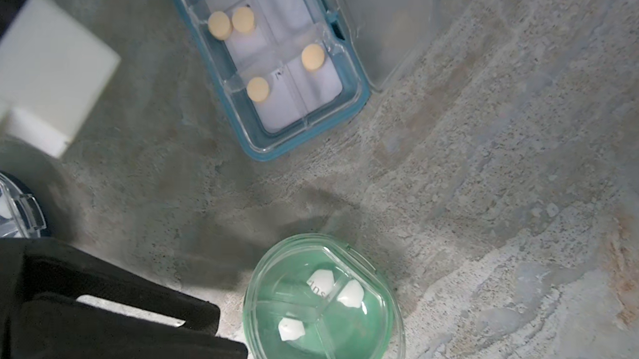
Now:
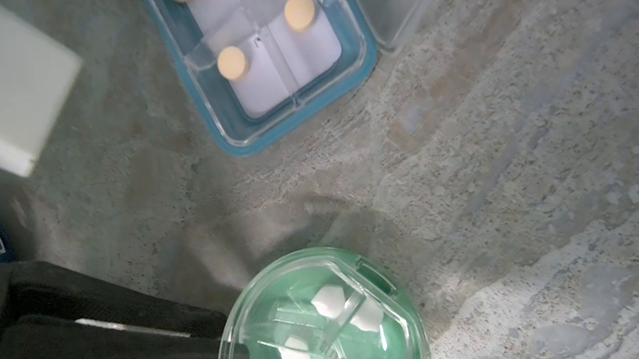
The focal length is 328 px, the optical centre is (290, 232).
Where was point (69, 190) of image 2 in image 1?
[107, 180]
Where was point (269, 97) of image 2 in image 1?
[285, 118]
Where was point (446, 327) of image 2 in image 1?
[414, 308]
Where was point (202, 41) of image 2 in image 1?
[237, 71]
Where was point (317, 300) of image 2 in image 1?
[311, 281]
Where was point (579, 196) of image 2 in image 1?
[512, 209]
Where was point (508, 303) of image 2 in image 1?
[460, 290]
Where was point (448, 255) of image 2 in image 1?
[416, 250]
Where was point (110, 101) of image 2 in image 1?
[151, 110]
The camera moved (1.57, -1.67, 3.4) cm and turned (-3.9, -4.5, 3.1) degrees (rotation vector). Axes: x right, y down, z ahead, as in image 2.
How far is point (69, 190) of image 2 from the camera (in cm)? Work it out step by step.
Match in image 1: (107, 180)
Lens distortion: small
Without the rotation = (107, 180) rotated by (3.9, 4.5, -3.1) degrees = (134, 168)
Disparity in x = 134 - 69 = 65 px
Pixels from centre = 134 - 290 = -156 px
Depth = (focal length * move right - pixels from centre * move ahead) / disparity = (328 * 1.57 - (-156) * 3.4) / 65 = (514.96 - (-530.4)) / 65 = 1045.36 / 65 = 16.1 cm
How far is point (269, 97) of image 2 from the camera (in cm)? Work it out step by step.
Match in image 1: (285, 118)
Lens distortion: small, but non-square pixels can throw off triangulation
Depth: about 13.5 cm
